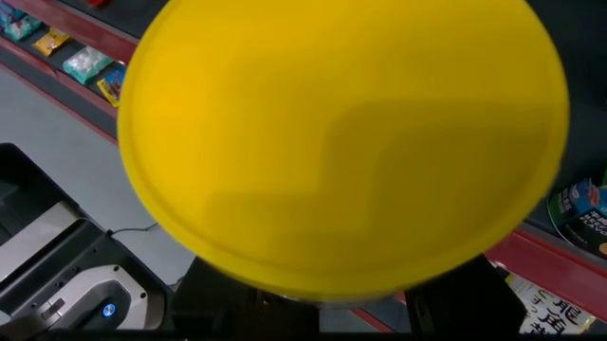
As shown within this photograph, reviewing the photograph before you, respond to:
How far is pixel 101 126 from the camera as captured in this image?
4.665 feet

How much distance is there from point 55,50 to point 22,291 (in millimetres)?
960

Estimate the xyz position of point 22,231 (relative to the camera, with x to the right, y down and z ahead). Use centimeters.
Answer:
(-39.7, 8.5, 43.8)

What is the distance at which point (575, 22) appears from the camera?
0.32 meters

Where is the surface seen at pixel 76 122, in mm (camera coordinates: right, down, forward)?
(-1104, -239, 1506)

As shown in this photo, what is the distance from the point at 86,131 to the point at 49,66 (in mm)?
520

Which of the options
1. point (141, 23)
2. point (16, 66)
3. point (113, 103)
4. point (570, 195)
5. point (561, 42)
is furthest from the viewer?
point (16, 66)

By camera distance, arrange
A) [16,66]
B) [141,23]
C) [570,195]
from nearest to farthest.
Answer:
[570,195]
[141,23]
[16,66]

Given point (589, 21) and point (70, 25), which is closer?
point (589, 21)

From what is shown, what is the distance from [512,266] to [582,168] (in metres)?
0.10

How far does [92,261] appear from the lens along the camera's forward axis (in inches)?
16.98

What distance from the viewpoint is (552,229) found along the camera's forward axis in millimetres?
226

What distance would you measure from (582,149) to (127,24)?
1.713 feet

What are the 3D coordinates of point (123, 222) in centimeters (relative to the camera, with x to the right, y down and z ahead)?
(-74.7, 21.0, 129.1)

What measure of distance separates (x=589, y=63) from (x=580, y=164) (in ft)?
0.39

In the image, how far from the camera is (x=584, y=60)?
0.979 feet

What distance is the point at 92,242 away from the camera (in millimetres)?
444

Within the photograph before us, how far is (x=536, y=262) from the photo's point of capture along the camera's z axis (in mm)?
235

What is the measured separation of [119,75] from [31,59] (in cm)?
43.3

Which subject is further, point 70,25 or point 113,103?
point 113,103

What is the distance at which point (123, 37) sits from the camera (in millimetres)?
400

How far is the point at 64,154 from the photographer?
1444mm

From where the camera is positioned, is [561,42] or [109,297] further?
[109,297]
